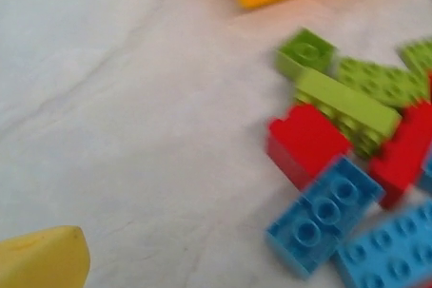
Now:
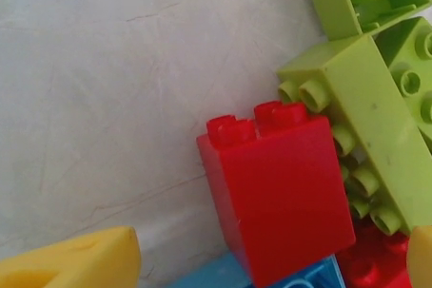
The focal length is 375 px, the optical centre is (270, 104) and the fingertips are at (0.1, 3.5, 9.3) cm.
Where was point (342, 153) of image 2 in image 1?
[329, 117]
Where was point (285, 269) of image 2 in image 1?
[323, 163]
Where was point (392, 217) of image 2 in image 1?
[371, 133]
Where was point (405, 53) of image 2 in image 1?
[337, 70]
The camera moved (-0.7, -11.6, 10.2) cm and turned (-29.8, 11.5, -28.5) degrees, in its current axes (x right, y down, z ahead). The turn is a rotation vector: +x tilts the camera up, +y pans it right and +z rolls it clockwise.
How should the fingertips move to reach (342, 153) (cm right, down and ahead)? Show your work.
In image 1: (329, 117)
Lens distortion: small
Without the rotation = (329, 117) rotated by (29.8, -11.5, 28.5) degrees = (294, -73)
Disparity in y = -73 - 153 = -226 px
Pixels from centre = -73 - 104 = -177 px
Depth = (focal length * move down - pixels from centre * move ahead) / disparity = (375 * (-11.6) - (-177) * 10.2) / (-226) = (-4350 - (-1805.4)) / (-226) = -2544.6 / (-226) = 11.3 cm
Right of the camera = (x - centre x) * depth / focal length = (342 - 270) * 11.3 / 375 = 2.2 cm
Down from the camera = (y - centre y) * depth / focal length = (153 - 104) * 11.3 / 375 = 1.5 cm
From the fingertips = (right, down, depth) - fingertips = (2.2, 1.5, 11.3) - (0.1, 3.5, 9.3) = (2.1, -2.0, 2.0) cm
Between the fingers? no
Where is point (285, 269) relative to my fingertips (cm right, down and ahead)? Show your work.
In image 1: (323, 163)
Lens distortion: small
Without the rotation = (323, 163) rotated by (29.8, -11.5, 28.5) degrees = (264, -31)
Disparity in y = -31 - 269 = -300 px
Pixels from centre = -31 - 104 = -135 px
Depth = (focal length * move down - pixels from centre * move ahead) / disparity = (375 * (-11.6) - (-135) * 10.2) / (-300) = (-4350 - (-1377)) / (-300) = -2973 / (-300) = 9.9 cm
Right of the camera = (x - centre x) * depth / focal length = (285 - 270) * 9.9 / 375 = 0.4 cm
Down from the camera = (y - centre y) * depth / focal length = (269 - 104) * 9.9 / 375 = 4.4 cm
From the fingertips = (right, down, depth) - fingertips = (0.4, 4.4, 9.9) - (0.1, 3.5, 9.3) = (0.3, 0.9, 0.6) cm
Between the fingers? maybe
